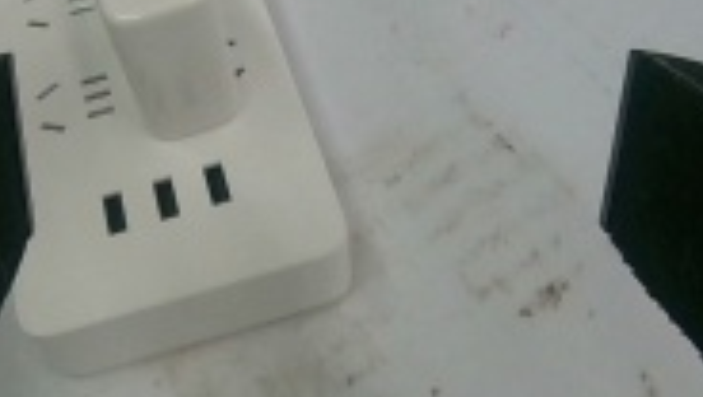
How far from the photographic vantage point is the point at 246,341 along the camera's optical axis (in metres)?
0.23

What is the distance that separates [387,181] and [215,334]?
69mm

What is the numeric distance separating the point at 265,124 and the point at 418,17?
84 mm

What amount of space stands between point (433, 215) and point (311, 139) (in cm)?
4.5

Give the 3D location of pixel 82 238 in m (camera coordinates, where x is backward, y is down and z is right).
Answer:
(-0.210, 0.010, -0.070)

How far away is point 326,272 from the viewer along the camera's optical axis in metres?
0.21

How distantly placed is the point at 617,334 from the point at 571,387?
1.9 centimetres

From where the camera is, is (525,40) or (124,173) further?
(525,40)

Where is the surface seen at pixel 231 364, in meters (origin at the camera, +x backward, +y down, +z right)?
(-0.223, 0.044, -0.033)

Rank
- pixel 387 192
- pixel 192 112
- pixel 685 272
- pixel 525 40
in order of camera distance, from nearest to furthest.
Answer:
pixel 685 272 → pixel 192 112 → pixel 387 192 → pixel 525 40

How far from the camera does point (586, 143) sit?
0.838ft

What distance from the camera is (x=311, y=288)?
0.712ft

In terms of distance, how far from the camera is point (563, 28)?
279 mm

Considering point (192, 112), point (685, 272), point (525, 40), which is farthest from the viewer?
point (525, 40)

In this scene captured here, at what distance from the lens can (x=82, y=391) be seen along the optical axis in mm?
220

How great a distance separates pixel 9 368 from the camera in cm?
22.3

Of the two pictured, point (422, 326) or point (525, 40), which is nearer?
point (422, 326)

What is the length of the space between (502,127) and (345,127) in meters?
0.05

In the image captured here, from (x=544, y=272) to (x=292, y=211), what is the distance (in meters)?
0.07

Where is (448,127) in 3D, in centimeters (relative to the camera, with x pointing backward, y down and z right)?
(-26.0, -2.2, 2.9)

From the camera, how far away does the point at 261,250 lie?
8.14 inches

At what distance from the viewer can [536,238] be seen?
240mm

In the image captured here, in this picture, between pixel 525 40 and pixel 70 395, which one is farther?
pixel 525 40
